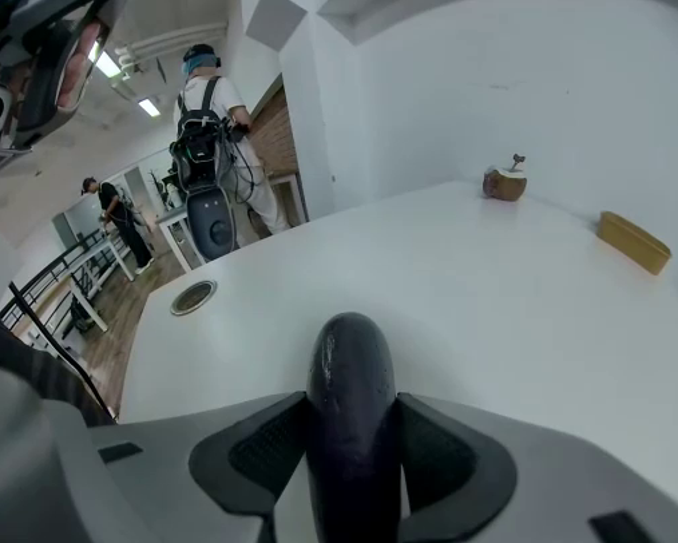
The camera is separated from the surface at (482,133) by 457 mm.
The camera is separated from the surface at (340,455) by 71 mm.
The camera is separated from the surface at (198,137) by 1021 mm.
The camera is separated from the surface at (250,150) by 1220 mm.
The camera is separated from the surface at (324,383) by 92 mm.
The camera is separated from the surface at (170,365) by 155 mm.
